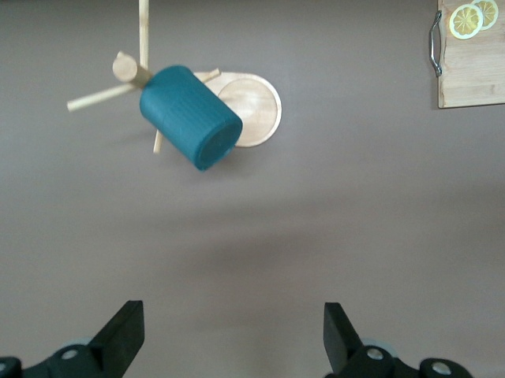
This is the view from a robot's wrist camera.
Does aligning the hand with the cup located at (191,117) involve moving right?
No

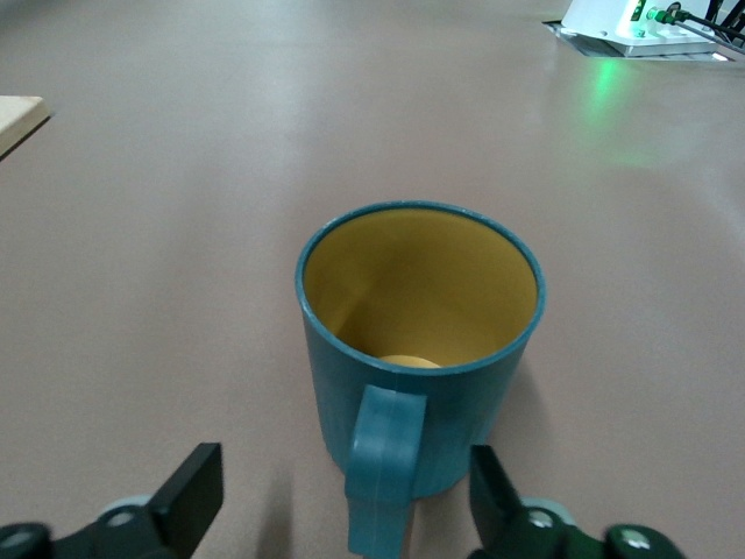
Does aligning the hand with the cup located at (419,338) involve moving right?
Yes

